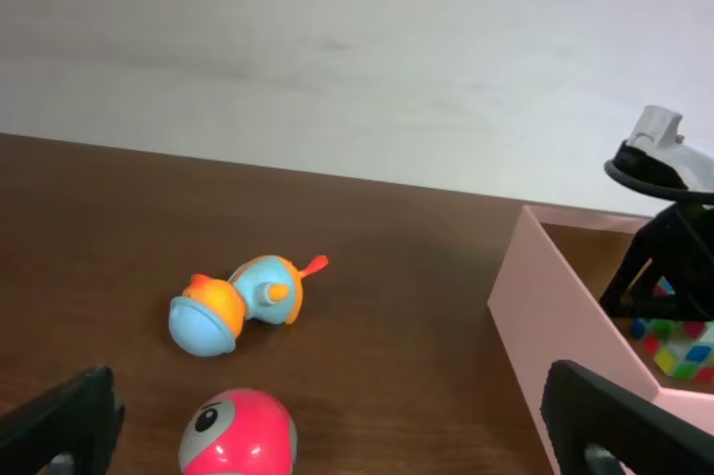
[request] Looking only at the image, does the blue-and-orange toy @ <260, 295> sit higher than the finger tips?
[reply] Yes
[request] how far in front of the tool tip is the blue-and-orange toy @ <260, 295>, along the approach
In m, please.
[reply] About 0.203 meters
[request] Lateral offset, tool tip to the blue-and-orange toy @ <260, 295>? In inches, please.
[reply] Left 2.2 inches
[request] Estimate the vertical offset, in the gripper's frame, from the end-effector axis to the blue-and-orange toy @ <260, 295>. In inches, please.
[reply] Down 4.6 inches
